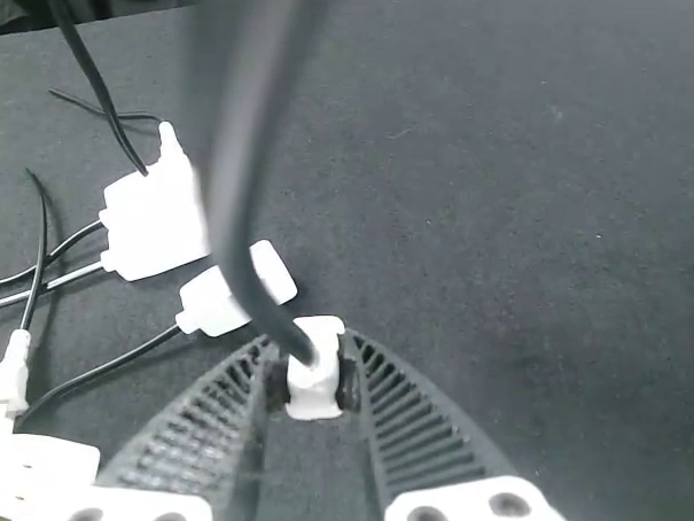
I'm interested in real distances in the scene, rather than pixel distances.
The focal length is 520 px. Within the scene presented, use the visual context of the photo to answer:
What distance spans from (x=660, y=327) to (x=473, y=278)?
0.077 meters

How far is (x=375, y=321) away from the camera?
0.238 metres

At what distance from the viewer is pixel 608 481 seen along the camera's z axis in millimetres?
196

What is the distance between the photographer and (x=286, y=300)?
0.245m

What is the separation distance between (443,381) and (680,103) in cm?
19.1

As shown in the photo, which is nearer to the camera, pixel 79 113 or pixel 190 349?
pixel 190 349

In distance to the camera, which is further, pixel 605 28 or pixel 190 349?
pixel 605 28

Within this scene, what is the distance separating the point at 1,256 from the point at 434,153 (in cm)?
24.3

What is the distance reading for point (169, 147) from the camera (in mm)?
270

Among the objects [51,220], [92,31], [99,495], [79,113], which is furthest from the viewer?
[92,31]

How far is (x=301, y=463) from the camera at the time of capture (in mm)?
215

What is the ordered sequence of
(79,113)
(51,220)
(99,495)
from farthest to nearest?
(79,113) → (51,220) → (99,495)

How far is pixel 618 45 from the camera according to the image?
291 mm

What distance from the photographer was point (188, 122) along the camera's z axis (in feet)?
1.022

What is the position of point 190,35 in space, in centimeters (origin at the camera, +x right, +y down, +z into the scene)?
(-10.5, -15.1, 34.8)

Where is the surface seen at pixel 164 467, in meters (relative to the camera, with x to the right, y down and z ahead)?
(-0.029, 0.033, 0.083)

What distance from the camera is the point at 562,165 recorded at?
0.261m

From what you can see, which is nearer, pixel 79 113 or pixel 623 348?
pixel 623 348

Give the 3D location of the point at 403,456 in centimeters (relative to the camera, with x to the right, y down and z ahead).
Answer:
(0.9, 3.2, 8.6)

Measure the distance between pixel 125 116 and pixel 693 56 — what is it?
1.071ft

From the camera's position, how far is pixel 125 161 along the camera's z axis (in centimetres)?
30.5

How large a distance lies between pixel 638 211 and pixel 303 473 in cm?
19.0

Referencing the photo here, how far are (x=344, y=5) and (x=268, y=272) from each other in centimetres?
20.1
